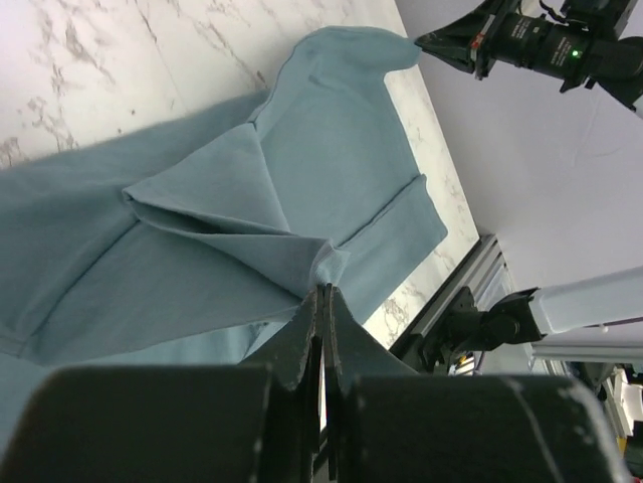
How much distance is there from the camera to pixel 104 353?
10.16 inches

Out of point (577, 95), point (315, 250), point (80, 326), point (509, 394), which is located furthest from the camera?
point (577, 95)

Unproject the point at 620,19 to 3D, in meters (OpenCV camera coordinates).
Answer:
(0.323, -0.246, 0.429)

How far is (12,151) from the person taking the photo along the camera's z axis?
27.6 cm

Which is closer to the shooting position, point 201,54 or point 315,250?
point 315,250

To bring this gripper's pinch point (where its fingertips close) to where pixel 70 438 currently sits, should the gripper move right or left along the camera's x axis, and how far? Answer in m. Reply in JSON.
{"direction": "left", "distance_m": 0.018}

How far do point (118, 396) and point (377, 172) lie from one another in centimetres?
57.3

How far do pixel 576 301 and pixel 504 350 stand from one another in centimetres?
33.4

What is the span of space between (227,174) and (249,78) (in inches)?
6.06

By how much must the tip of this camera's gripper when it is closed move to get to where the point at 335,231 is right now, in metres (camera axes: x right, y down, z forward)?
(0.012, -0.033, 0.350)

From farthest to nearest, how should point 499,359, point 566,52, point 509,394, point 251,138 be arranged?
point 499,359
point 566,52
point 251,138
point 509,394

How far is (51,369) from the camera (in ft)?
0.842

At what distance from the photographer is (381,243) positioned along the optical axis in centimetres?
56.4

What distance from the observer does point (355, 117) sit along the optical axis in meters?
0.568

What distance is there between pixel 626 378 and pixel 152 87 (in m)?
1.676

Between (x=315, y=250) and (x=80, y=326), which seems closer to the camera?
(x=315, y=250)

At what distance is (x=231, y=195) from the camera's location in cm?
34.1

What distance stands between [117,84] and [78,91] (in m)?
0.033

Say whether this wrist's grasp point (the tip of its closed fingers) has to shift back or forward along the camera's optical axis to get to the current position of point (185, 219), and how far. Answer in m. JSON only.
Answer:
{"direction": "forward", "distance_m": 0.157}

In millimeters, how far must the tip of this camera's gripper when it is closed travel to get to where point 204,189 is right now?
221

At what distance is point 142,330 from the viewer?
264 mm

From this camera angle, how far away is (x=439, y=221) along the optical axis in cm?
69.4

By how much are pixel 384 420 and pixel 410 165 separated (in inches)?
25.76

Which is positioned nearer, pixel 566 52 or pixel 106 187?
pixel 106 187

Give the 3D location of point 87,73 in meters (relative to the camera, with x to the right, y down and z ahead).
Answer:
(-0.196, -0.139, 0.319)

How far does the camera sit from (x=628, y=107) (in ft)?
1.404

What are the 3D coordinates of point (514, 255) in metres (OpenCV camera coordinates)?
(0.411, 0.026, 0.858)
